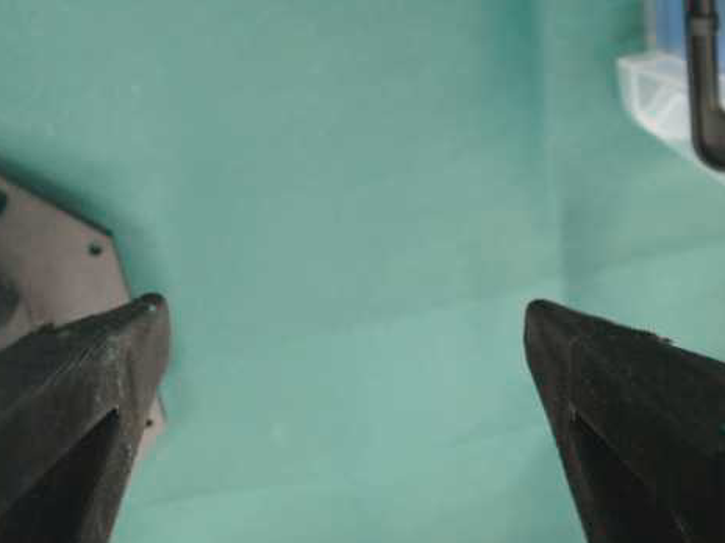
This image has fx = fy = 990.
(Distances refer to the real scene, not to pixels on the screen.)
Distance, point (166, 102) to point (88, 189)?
Somewhere around 4.8cm.
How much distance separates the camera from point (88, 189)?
About 39.9cm from the camera.
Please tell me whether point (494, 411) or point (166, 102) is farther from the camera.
The more distant is point (494, 411).
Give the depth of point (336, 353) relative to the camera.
Maybe 44.5cm.
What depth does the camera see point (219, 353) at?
Roughly 43.6cm.
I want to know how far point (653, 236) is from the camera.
It's about 44.6cm away.
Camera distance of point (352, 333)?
Its depth is about 44.2cm.
